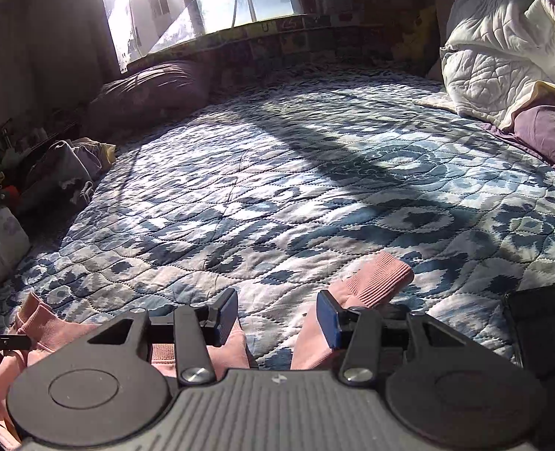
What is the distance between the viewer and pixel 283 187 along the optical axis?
0.401 meters

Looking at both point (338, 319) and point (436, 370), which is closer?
point (436, 370)

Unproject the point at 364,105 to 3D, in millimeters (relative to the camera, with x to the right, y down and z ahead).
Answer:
(257, -355, 731)

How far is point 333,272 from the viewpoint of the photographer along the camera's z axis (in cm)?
25.1

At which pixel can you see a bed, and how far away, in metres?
[317, 186], 0.388 metres

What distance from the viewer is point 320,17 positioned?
131.7 centimetres

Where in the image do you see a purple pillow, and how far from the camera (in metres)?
(150, 89), 1.126 metres

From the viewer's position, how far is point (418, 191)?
0.329 metres

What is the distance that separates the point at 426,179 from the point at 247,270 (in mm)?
278

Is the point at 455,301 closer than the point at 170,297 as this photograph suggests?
Yes

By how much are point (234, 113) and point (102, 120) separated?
76.2cm

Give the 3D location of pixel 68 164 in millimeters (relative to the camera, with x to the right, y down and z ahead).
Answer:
(-534, -158, 545)

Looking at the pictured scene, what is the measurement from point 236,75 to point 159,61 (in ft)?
1.756

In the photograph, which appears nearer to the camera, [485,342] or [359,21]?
[485,342]

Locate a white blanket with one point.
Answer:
(503,60)

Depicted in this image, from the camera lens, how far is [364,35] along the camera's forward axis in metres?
1.376

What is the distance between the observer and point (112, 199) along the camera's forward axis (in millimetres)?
518

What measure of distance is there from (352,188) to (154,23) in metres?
1.851

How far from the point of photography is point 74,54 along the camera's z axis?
1368 millimetres

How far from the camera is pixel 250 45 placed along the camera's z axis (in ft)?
4.773
